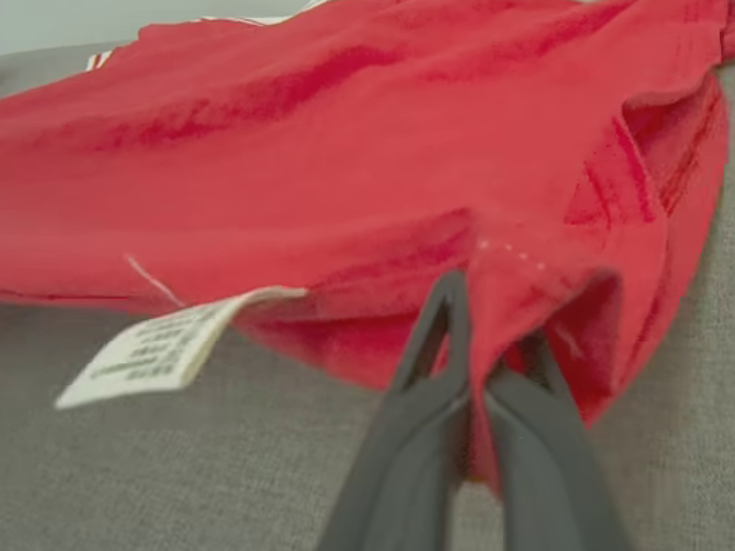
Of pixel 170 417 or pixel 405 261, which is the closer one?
pixel 405 261

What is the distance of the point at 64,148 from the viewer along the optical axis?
30.6 cm

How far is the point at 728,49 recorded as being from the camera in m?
0.259

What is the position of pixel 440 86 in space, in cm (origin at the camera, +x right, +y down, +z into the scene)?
(3.2, -8.5, 30.0)

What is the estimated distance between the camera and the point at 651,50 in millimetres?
260

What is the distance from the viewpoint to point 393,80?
0.307m

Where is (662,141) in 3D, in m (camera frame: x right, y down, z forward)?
(0.102, -0.047, 0.220)

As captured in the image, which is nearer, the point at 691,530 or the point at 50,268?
the point at 691,530

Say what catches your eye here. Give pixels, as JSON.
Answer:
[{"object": "garment", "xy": [282, 124]}]

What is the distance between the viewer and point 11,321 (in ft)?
0.960

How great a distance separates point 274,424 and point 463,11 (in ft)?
0.769

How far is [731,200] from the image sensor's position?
202mm

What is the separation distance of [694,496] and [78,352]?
0.214 m

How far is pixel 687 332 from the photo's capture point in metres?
0.174

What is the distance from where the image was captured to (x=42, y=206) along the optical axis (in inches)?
10.64

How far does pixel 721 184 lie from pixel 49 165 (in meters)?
0.260

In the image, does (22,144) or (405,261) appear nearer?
(405,261)

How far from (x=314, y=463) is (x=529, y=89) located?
0.175 m
